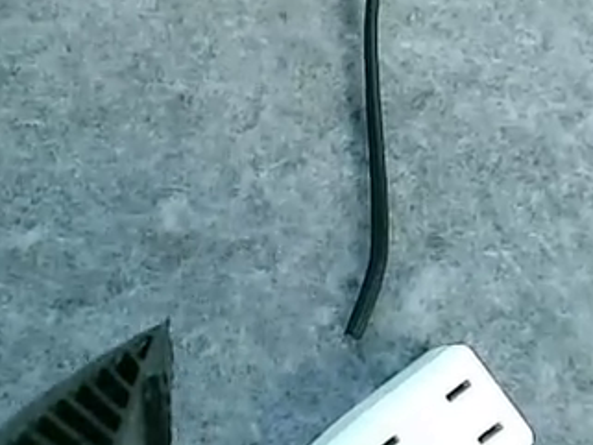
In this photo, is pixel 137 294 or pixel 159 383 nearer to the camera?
pixel 159 383

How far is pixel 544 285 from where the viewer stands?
29.5 centimetres

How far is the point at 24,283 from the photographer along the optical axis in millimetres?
260

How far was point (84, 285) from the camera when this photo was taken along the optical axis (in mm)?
262

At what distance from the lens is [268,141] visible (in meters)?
0.289

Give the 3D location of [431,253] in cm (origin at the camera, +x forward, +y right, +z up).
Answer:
(29.4, 4.6, -1.1)

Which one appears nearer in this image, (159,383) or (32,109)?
(159,383)

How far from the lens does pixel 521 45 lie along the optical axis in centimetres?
32.3

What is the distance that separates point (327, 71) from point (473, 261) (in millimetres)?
83

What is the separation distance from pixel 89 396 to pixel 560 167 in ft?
0.767

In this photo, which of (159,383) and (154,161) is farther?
(154,161)

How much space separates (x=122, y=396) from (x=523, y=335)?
197mm

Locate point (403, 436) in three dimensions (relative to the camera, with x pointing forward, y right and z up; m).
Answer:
(0.253, 0.031, -0.063)

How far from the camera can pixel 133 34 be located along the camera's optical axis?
28.9 cm

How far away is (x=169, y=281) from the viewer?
26.7cm

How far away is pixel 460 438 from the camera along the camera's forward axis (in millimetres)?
254

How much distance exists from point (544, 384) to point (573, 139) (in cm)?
9.0
